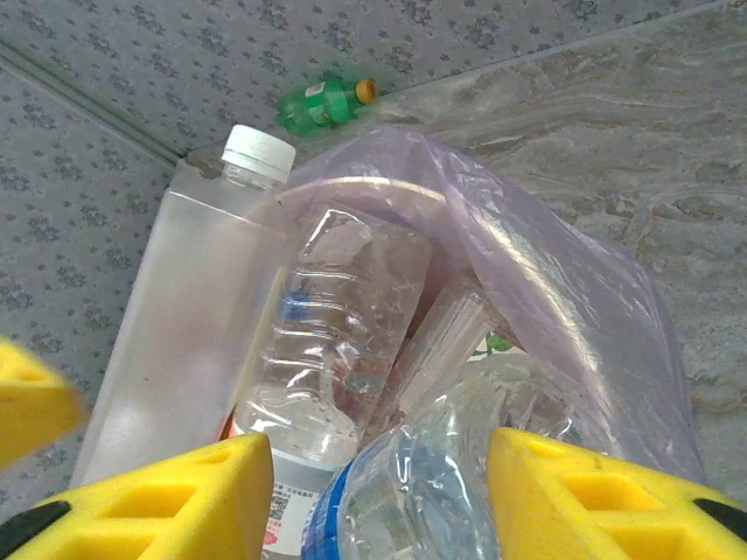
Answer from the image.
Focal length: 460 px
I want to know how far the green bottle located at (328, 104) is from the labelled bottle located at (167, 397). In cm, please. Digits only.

53.7

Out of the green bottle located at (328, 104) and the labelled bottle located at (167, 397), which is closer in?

labelled bottle

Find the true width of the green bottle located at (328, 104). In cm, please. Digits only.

5.8

